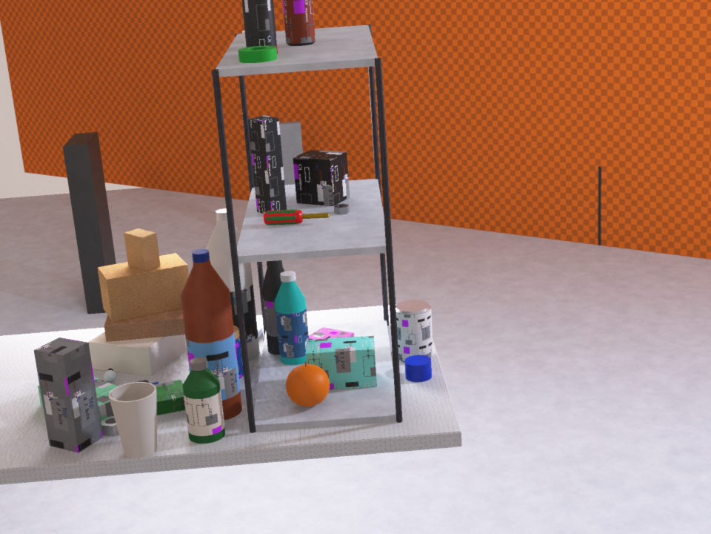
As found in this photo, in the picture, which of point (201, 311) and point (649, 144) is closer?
point (201, 311)

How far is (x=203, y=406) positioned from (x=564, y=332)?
2.36 m

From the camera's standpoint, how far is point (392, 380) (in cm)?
217.2

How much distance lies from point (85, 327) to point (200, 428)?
102.91 inches

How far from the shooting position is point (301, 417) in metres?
2.05

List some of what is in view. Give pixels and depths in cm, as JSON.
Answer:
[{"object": "bottle", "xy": [203, 403], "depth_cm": 197.8}]

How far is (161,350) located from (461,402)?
1503 mm

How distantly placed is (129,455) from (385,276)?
72.2cm

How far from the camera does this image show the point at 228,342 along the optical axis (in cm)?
205.4

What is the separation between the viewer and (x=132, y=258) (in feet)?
7.75

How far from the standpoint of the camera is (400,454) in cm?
331.6

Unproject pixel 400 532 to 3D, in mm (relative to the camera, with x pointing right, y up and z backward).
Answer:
(114, -676, -2918)

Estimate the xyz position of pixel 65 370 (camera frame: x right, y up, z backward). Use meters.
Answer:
(-0.494, -0.176, -1.950)

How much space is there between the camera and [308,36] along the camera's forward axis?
6.682 ft

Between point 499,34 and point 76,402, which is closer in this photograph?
point 76,402

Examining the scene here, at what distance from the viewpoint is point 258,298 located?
4.67m

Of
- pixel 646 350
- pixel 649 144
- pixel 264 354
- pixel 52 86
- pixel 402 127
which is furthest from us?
pixel 52 86

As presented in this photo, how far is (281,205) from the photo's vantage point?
217.1 cm
